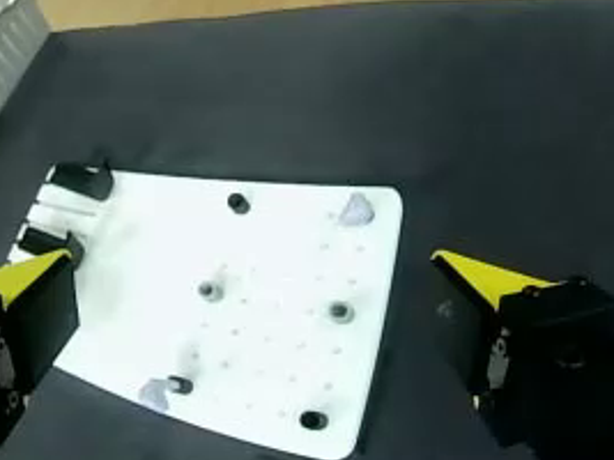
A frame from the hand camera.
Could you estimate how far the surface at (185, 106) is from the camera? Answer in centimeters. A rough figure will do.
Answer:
roughly 38 centimeters
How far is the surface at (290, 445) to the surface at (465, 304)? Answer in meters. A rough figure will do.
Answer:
roughly 0.18 meters
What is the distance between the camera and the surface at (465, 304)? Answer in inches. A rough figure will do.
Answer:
roughly 4 inches
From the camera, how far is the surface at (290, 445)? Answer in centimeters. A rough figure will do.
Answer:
roughly 24 centimeters
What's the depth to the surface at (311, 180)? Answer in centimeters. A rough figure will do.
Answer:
roughly 32 centimeters
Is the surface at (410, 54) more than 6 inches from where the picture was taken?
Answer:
yes
